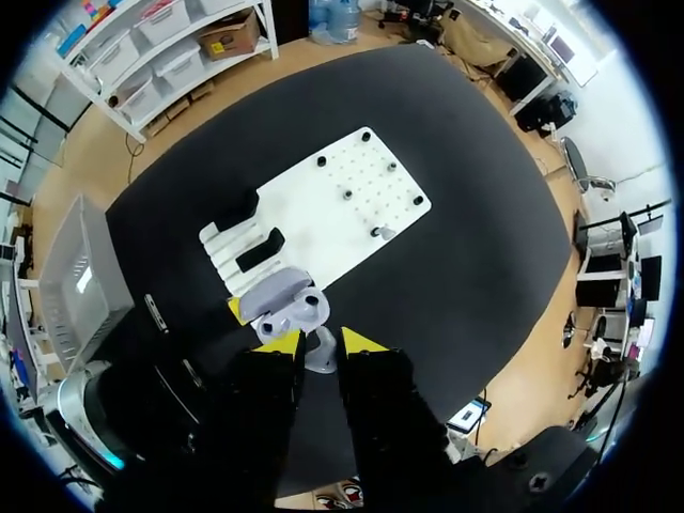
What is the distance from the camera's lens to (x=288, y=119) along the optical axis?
0.310 m

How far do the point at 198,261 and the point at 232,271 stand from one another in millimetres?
60

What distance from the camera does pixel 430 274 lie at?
29.3 cm

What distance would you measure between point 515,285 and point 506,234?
0.311ft

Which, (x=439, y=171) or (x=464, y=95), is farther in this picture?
(x=464, y=95)

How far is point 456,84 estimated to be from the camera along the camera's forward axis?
0.345 meters

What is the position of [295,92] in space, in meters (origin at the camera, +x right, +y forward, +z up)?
(-0.058, 0.318, 0.270)

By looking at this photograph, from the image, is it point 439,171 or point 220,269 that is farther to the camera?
point 439,171

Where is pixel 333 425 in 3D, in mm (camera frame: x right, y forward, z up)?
(7, 259, -261)

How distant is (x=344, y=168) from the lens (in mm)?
298

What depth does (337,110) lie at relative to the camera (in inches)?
12.41

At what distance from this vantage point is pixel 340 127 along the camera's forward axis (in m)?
0.311

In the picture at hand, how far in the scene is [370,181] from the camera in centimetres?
29.8

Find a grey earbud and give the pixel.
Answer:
(320, 358)

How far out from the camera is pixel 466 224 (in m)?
0.304

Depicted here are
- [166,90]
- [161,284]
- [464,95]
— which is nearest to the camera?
[161,284]

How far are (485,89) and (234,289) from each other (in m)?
2.208

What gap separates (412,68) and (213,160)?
0.434 m
